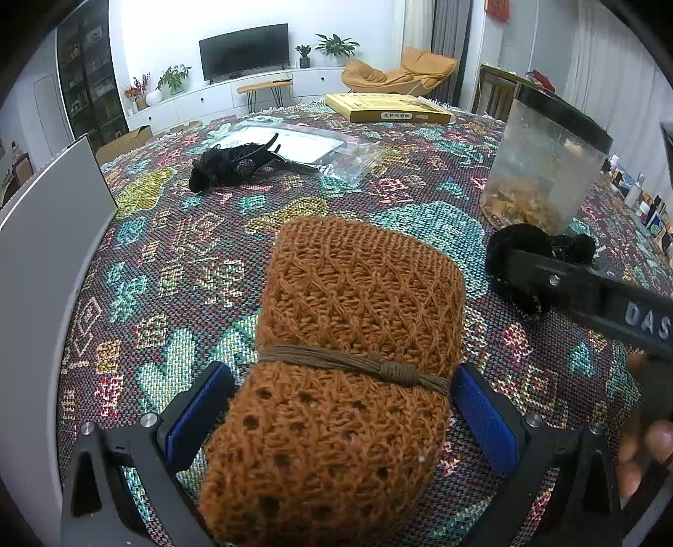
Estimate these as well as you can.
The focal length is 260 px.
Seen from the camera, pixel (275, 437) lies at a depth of 5.6 centimetres.
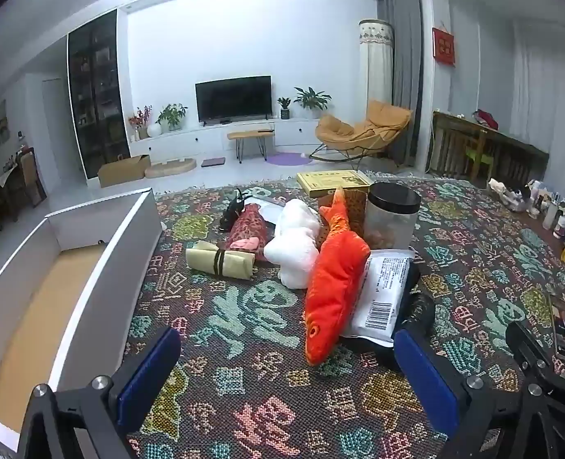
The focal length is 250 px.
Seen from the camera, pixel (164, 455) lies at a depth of 15.2 centimetres.
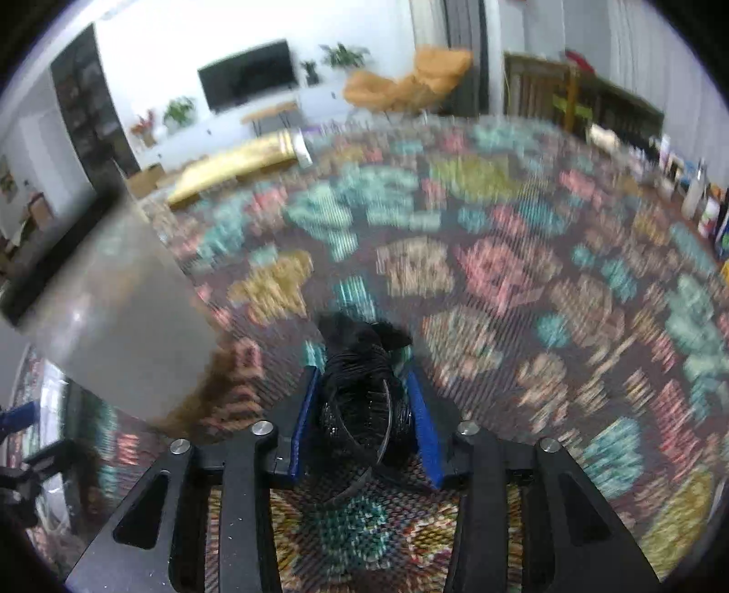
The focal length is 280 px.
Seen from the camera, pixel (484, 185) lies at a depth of 23.3 centimetres.
